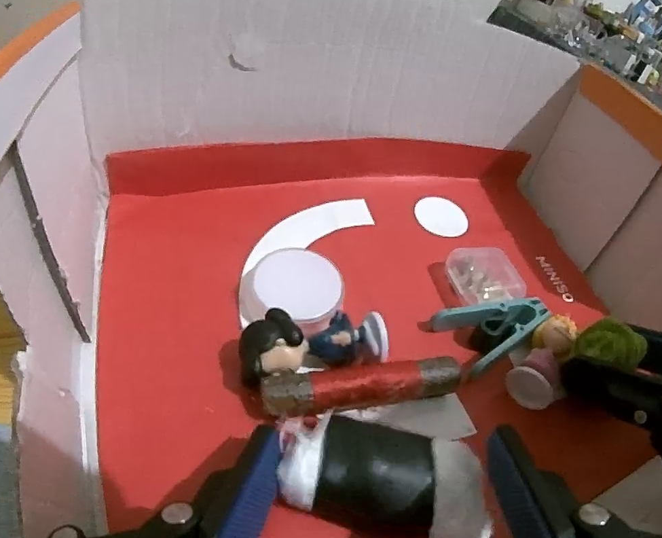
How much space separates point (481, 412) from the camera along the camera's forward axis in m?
0.149

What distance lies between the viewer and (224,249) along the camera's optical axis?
0.187 m

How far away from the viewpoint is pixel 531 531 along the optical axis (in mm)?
67

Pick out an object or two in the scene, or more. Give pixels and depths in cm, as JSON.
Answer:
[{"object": "blond figurine", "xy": [547, 366], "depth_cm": 14.7}, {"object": "dark-haired figurine", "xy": [276, 349], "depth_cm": 13.6}, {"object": "red cylinder", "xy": [364, 393], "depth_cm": 13.5}, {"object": "cardboard box", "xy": [316, 81], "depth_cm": 19.2}]

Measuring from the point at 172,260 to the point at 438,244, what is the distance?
0.439 ft

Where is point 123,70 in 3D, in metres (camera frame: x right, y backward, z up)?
(-0.093, -0.154, 0.090)

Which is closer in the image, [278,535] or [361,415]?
[278,535]

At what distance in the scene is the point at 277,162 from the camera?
215 millimetres

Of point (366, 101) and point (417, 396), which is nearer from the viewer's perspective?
point (417, 396)

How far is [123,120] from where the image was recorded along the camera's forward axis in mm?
170

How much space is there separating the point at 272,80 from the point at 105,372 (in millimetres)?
146

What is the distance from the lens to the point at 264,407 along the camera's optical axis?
0.424ft

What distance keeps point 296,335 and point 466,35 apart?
6.92 inches

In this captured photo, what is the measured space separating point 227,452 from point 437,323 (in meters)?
0.099

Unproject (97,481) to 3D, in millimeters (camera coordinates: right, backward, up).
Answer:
(-79, -108, -65)

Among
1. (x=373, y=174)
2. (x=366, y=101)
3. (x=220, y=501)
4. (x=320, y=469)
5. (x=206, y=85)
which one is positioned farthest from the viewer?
(x=373, y=174)

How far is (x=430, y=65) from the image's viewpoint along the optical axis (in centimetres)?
19.9

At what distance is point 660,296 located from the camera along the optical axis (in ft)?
0.572
